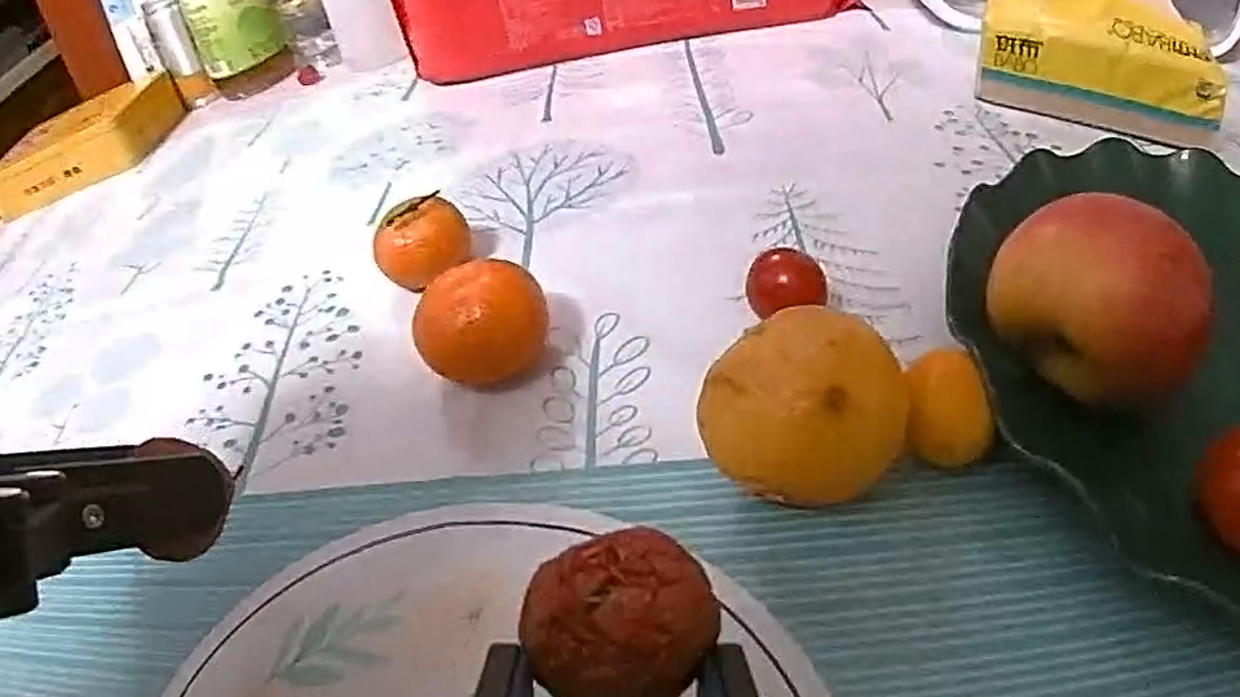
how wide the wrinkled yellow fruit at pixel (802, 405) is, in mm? 53
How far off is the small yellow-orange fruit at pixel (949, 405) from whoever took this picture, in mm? 198
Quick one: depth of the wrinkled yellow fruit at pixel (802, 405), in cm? 18.4
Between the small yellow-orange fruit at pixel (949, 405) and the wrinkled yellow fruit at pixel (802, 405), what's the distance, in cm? 4.7
